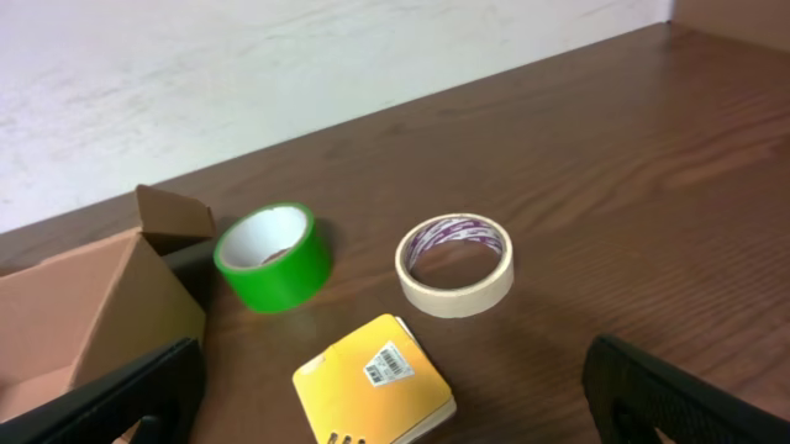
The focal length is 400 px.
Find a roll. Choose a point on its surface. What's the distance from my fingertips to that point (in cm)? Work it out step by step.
Where the fingertips would meet: at (390, 367), depth ≈ 9.5 cm
Roll: at (459, 302), depth ≈ 27.7 cm
Forward = object depth − fingertip depth = 27.7 − 9.5 = 18.2 cm
Right of the fingertips ≈ 4.7 cm
Down from the fingertips ≈ 2.2 cm
Total distance = √(forward² + right² + down²) = √(18.2² + 4.7² + 2.2²) = 18.9 cm
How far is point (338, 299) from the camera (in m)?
0.33
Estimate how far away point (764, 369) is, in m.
0.21
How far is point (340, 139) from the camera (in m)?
0.57
